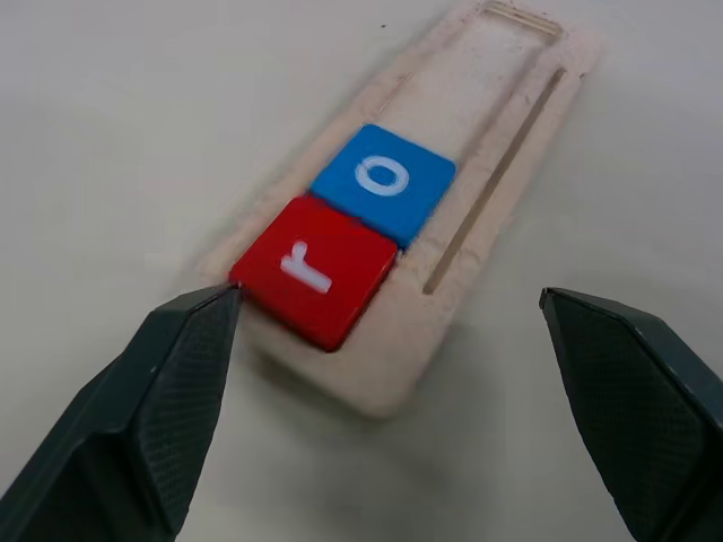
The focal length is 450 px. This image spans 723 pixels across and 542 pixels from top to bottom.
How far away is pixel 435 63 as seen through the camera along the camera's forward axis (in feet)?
0.524

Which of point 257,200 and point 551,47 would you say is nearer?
point 257,200

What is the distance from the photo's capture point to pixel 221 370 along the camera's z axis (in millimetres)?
88

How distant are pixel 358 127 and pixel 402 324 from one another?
7.1cm

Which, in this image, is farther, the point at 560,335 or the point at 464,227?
the point at 464,227

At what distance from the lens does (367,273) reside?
0.106 metres

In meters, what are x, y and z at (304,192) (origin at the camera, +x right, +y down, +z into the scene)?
(-0.016, -0.023, 0.127)

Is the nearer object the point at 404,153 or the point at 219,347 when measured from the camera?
the point at 219,347

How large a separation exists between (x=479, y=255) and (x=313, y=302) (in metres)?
0.047

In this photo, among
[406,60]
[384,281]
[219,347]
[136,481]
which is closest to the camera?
[136,481]

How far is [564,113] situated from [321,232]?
0.098 metres

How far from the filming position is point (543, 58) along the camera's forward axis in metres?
0.163

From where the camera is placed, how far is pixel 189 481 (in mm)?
72

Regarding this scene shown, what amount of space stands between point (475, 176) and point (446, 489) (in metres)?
0.086

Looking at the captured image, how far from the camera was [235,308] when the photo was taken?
0.310 feet

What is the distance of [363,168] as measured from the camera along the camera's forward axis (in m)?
0.123

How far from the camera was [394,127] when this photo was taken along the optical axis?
0.143m

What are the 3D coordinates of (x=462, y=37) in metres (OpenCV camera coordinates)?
(0.039, -0.090, 0.168)

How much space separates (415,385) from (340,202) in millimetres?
50

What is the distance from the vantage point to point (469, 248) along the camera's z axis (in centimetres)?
11.9

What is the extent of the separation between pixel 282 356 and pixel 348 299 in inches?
0.79

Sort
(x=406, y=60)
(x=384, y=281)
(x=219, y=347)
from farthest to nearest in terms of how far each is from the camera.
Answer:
(x=406, y=60), (x=384, y=281), (x=219, y=347)

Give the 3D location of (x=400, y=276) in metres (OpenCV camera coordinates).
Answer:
(0.010, 0.001, 0.113)
